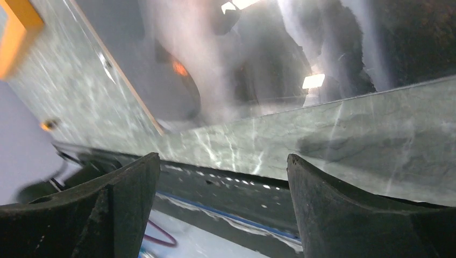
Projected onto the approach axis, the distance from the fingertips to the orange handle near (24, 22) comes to 16.3 cm.
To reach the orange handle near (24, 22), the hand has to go left.
